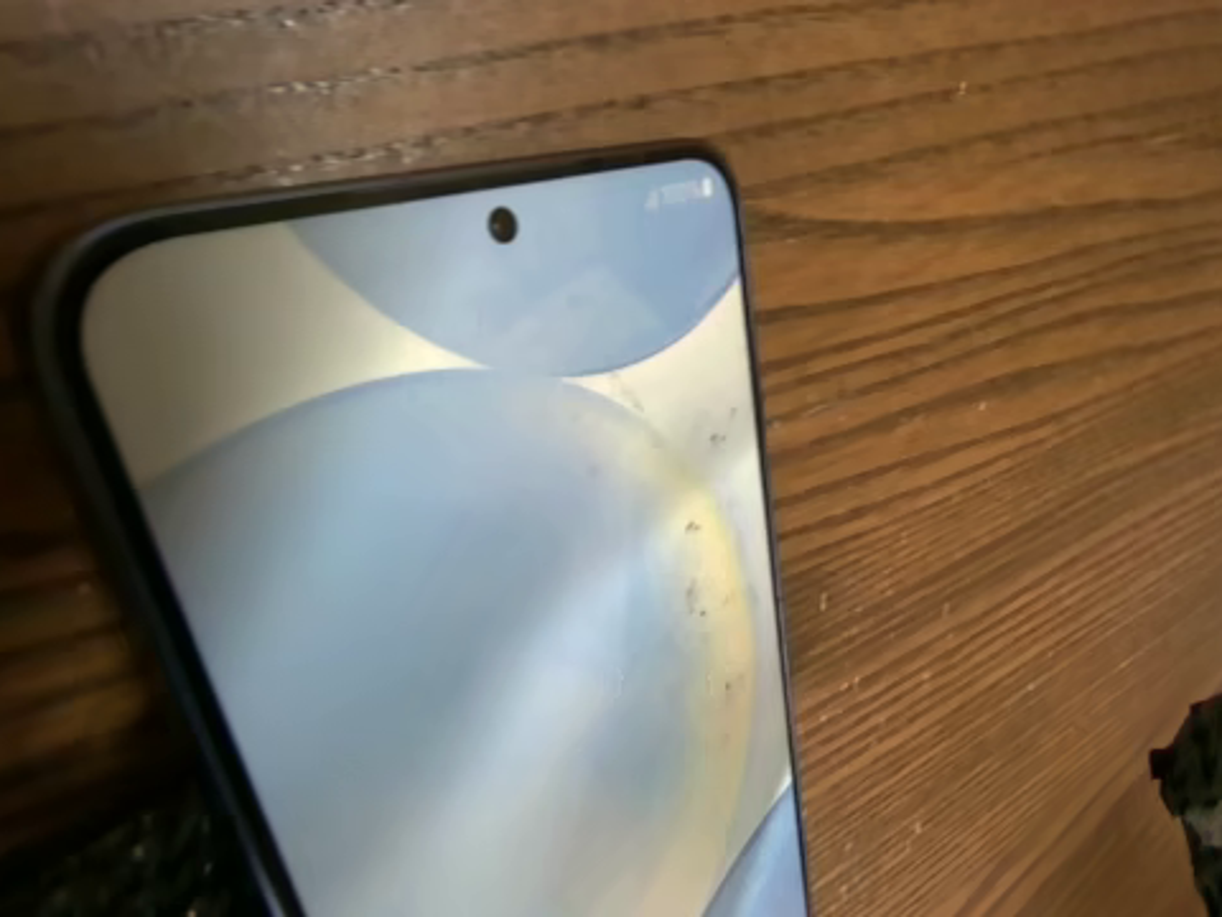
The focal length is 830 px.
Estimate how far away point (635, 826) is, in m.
0.118
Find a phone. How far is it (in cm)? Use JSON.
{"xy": [400, 380], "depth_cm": 8.3}
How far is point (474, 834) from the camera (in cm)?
10.1
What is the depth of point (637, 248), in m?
0.096
